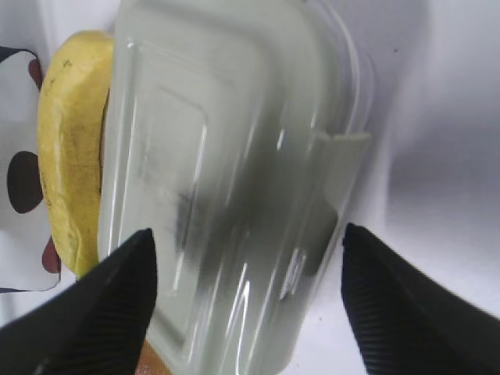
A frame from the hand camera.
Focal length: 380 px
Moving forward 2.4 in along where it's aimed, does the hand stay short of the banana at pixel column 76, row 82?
Yep.
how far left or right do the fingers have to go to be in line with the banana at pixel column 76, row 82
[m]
About 0.100 m left.
